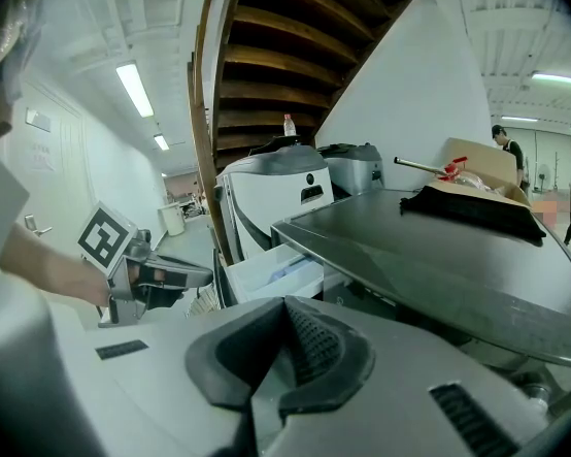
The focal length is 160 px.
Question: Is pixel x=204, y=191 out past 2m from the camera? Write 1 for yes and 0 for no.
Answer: 0

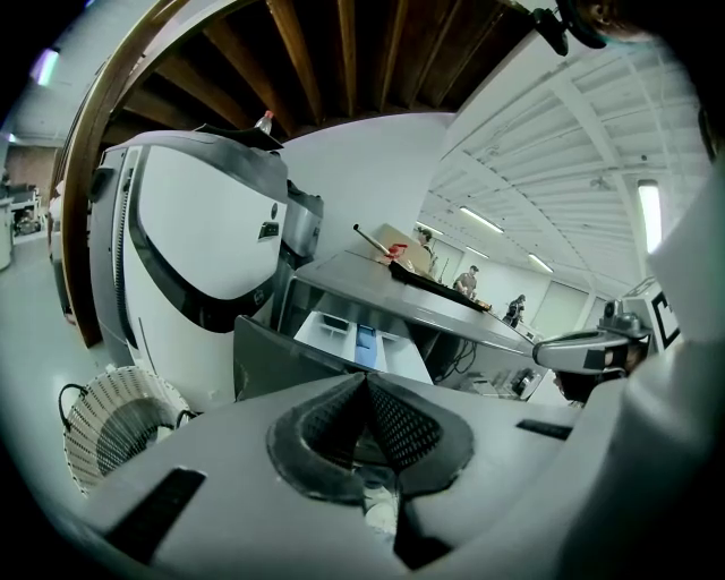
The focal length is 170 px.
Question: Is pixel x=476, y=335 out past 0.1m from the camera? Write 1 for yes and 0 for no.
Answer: 1

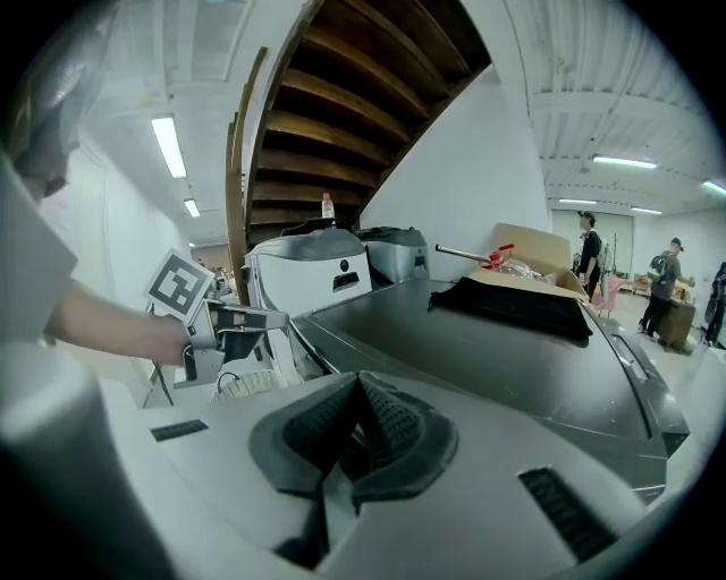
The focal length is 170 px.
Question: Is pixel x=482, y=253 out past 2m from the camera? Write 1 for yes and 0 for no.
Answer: 0

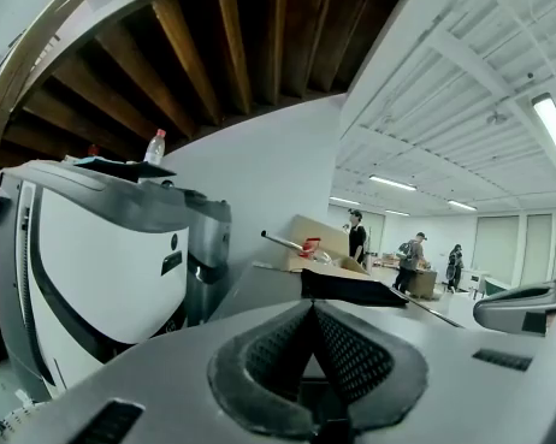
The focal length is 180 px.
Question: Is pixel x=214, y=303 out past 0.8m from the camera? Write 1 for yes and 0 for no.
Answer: 1

